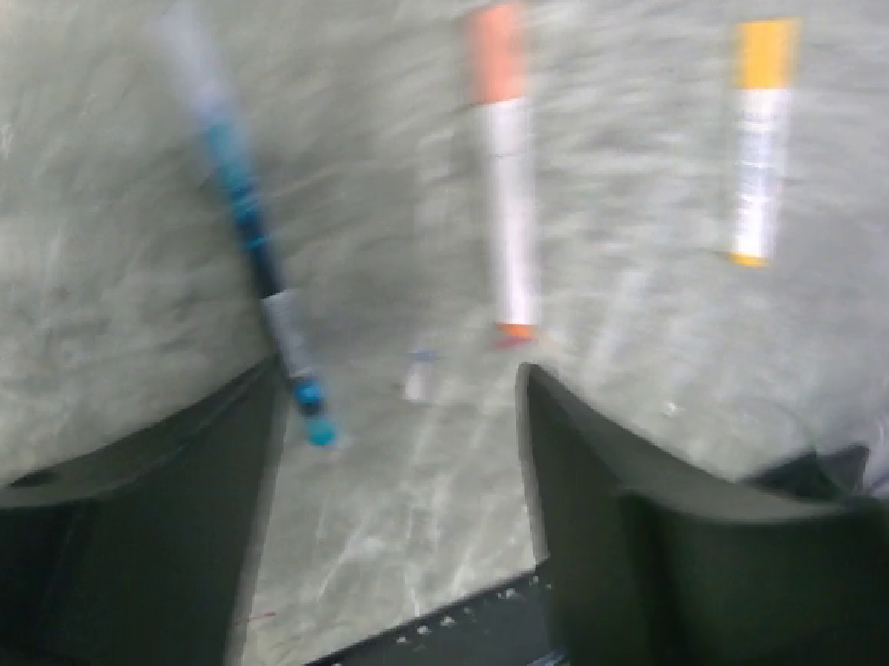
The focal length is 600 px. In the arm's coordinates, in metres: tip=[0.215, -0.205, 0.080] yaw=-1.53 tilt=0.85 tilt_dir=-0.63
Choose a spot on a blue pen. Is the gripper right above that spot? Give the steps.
Blue pen: pixel (203, 92)
Going straight down, the gripper lands at: (300, 314)
Error right in the picture ≈ -0.026 m
Error up in the picture ≈ 0.069 m
Picture right, in the arm's axes = (cos(yaw), sin(yaw)) = (cos(-1.53), sin(-1.53)) = (0.041, -0.999)
Picture up, in the arm's axes = (-sin(yaw), cos(yaw)) = (0.999, 0.041)
Move = error right * picture right + error up * picture up = -0.026 * (0.041, -0.999) + 0.069 * (0.999, 0.041) = (0.068, 0.029) m
Target = tip + move = (0.215, -0.205) + (0.068, 0.029) = (0.283, -0.176) m
Distance to move = sqrt(0.068^2 + 0.029^2) = 0.074 m
Lined up (within 0.02 m)? 0.074 >= 0.02, so no
